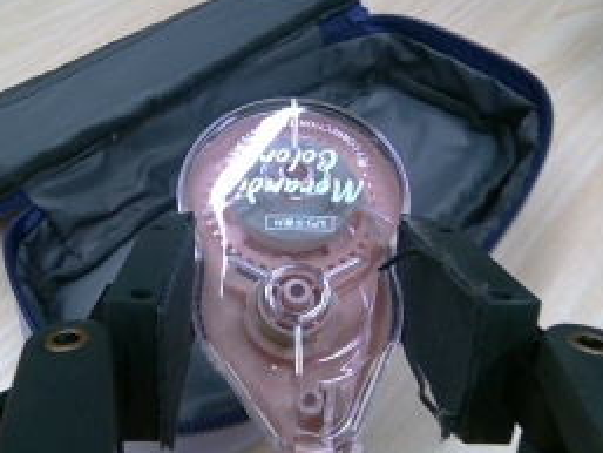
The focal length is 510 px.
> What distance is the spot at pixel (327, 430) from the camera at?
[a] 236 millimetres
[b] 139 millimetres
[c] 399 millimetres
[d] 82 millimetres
[d]
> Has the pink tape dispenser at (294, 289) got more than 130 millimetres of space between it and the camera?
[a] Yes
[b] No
[b]
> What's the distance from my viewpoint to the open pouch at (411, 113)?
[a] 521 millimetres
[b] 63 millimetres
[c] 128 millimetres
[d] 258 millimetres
[d]
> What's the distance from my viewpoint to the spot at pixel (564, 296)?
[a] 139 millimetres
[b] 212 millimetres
[b]
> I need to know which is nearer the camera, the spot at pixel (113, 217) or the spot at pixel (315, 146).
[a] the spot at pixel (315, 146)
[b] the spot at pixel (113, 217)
[a]
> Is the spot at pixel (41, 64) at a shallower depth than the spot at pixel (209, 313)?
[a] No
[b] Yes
[a]
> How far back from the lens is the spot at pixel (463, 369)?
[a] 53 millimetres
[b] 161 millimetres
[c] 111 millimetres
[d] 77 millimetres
[d]
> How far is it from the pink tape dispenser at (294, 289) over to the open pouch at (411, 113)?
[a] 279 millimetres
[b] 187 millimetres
[b]
